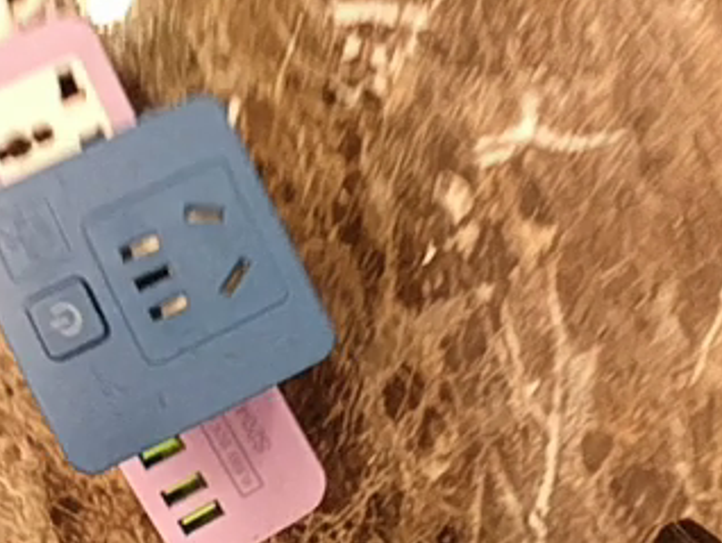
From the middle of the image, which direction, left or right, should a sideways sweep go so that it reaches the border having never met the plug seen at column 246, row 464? right
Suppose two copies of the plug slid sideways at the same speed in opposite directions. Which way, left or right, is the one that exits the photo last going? right
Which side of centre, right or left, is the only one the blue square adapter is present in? left
